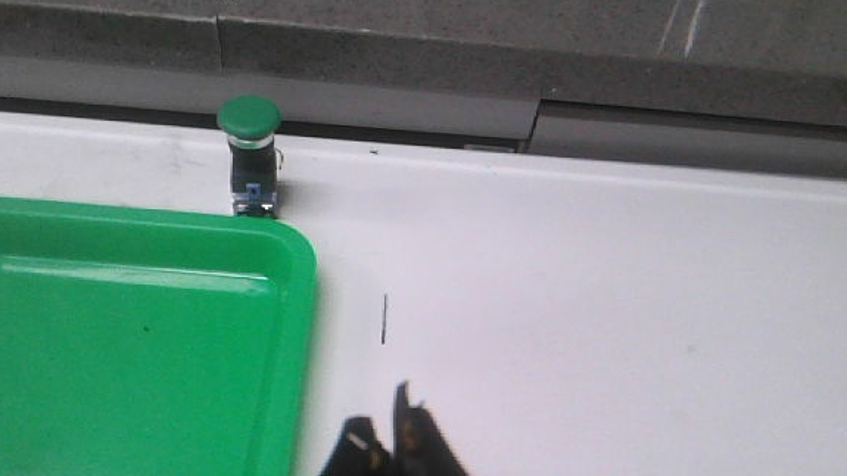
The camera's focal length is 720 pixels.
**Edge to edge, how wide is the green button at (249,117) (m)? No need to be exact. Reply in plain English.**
Measured across, the green button at (249,117) comes to 0.04 meters.

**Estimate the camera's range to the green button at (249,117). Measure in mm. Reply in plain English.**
The depth of the green button at (249,117) is 443 millimeters.

